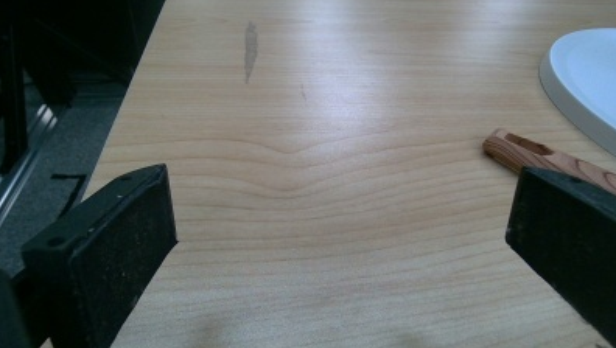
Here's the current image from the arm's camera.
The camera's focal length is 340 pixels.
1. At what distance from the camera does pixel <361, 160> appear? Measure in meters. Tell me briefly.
The image puts pixel <361, 160> at a depth of 0.172 m.
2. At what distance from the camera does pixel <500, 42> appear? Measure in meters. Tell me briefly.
The image puts pixel <500, 42> at a depth of 0.280 m.
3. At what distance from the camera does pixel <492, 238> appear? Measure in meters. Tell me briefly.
The image puts pixel <492, 238> at a depth of 0.145 m.
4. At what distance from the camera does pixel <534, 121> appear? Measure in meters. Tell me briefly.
The image puts pixel <534, 121> at a depth of 0.205 m.
